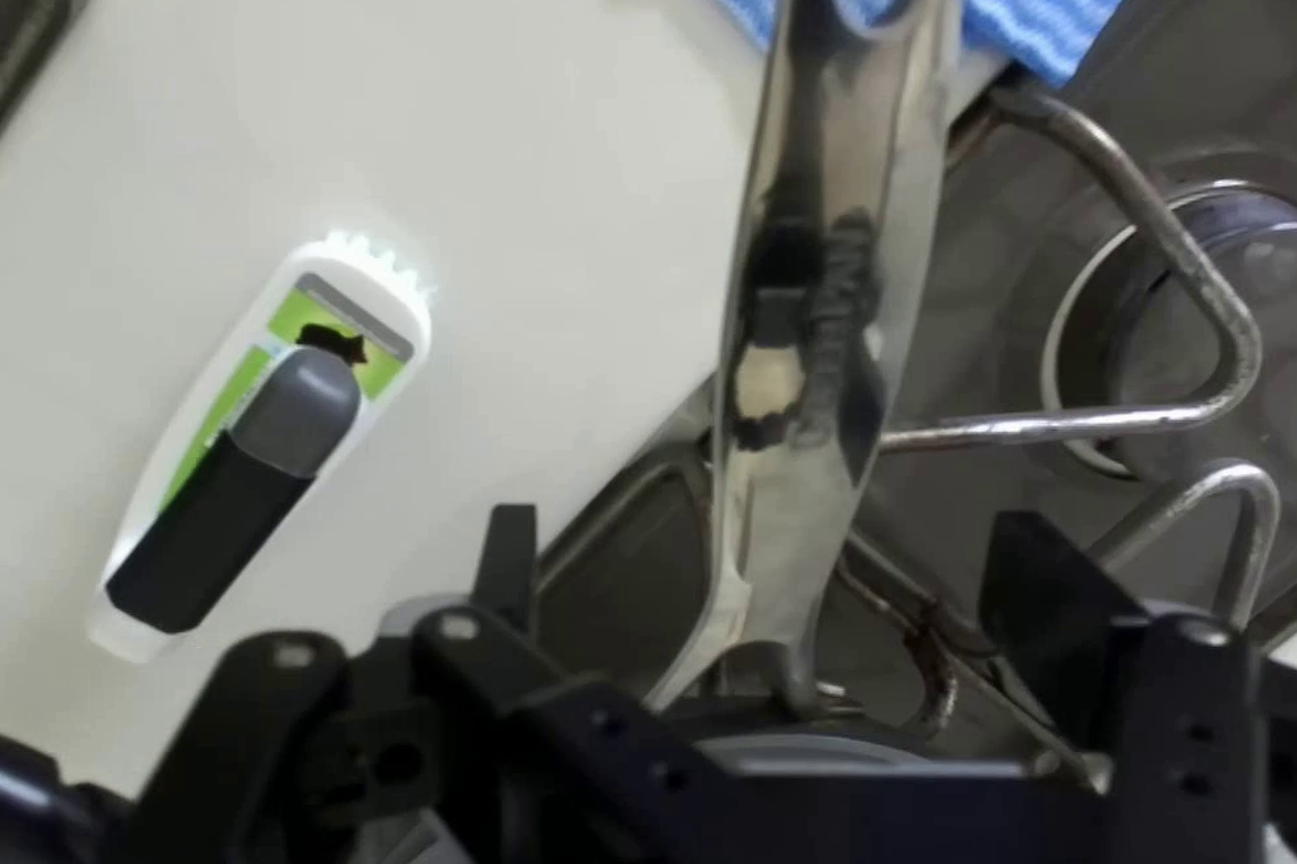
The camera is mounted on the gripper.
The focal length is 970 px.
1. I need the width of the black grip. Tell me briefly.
roughly 2.0 centimeters
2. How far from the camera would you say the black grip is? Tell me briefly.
Close to 19.5 centimeters.
